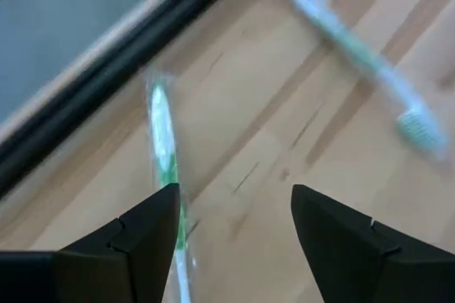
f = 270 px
(1) alignment move for the toothbrush located at (419, 129)?
[a] 13.1 cm to the right, 0.8 cm up [b] 13.1 cm to the left, 0.8 cm up
Solution: [a] 13.1 cm to the right, 0.8 cm up
(2) What distance is the toothbrush located at (419, 129) from the camera at?
[a] 36.8 cm [b] 18.4 cm [c] 26.0 cm
Solution: [b] 18.4 cm
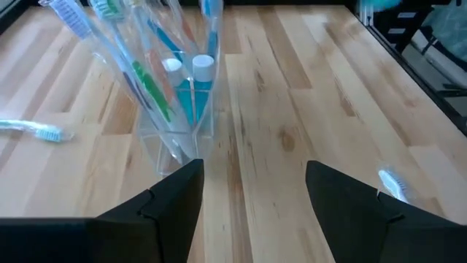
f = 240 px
(3) What distance is the plastic-wrapped toothbrush located at (47, 132) from the camera at?
[a] 54.2 cm [b] 28.2 cm
Solution: [b] 28.2 cm
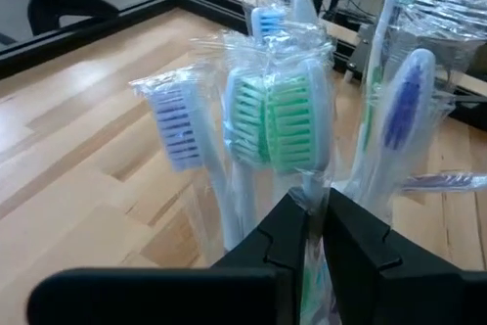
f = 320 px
(4) What distance is the toothbrush located at (180, 113) from the camera at?
[a] 2.1 cm [b] 4.6 cm [c] 9.8 cm [d] 1.0 cm
Solution: [c] 9.8 cm
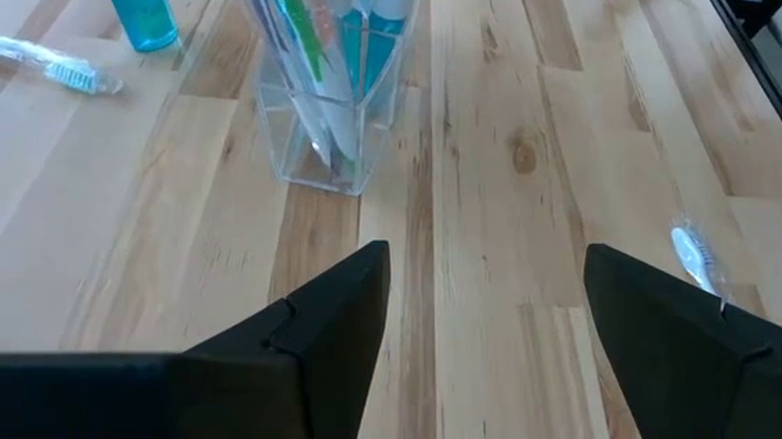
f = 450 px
(5) What distance is the plastic-wrapped toothbrush located at (70, 70) from the camera at?
[a] 27.6 cm [b] 60.5 cm
Solution: [a] 27.6 cm
